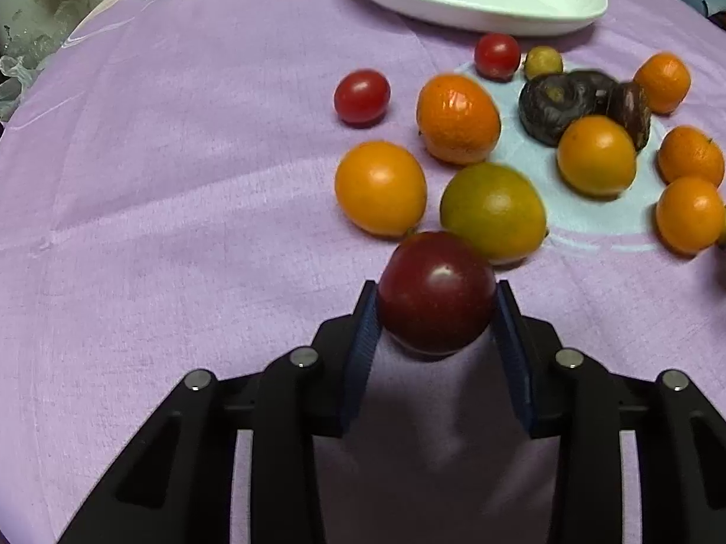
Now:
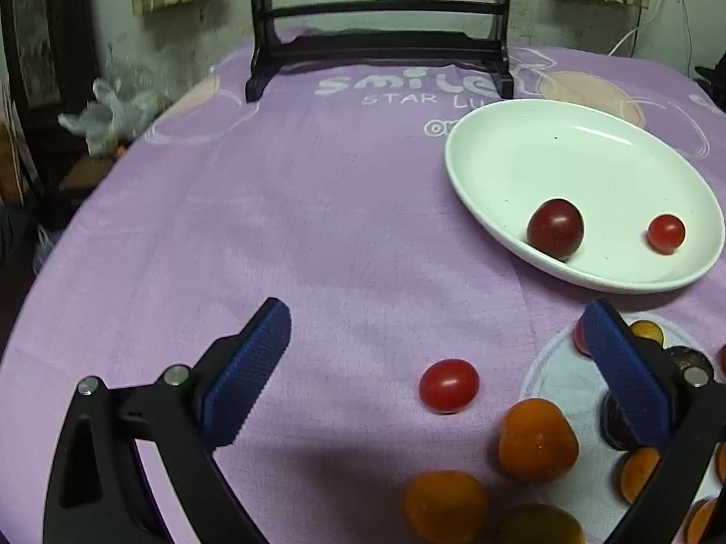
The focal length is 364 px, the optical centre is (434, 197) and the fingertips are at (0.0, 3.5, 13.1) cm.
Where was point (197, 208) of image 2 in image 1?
[119, 64]
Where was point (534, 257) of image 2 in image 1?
[425, 2]
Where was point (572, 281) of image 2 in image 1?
[465, 26]
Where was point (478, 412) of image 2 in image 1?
[396, 123]
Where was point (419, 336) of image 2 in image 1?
[330, 79]
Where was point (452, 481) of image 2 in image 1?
[384, 148]
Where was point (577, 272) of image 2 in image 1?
[466, 5]
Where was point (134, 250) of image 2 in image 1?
[65, 116]
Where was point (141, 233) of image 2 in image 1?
[70, 102]
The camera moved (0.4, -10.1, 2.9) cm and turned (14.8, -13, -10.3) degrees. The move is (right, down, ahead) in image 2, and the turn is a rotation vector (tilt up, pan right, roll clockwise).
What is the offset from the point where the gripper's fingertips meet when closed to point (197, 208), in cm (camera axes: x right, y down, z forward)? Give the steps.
In image 1: (119, 64)
Lens distortion: too large to triangulate
Depth by eye ≈ 25.4 cm
Right of the camera ≈ -19.6 cm
Down from the camera ≈ 0.9 cm
Offset = (right, down, depth) − fingertips = (-19.6, 0.9, 25.4) − (0.0, 3.5, 13.1) = (-19.6, -2.6, 12.3) cm
Between the fingers? no
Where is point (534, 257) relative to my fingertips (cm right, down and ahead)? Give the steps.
In image 1: (425, 2)
Lens distortion: too large to triangulate
Depth by eye ≈ 20.2 cm
Right of the camera ≈ 5.7 cm
Down from the camera ≈ 3.5 cm
Offset = (right, down, depth) − fingertips = (5.7, 3.5, 20.2) − (0.0, 3.5, 13.1) = (5.7, 0.0, 7.1) cm
Between the fingers? no
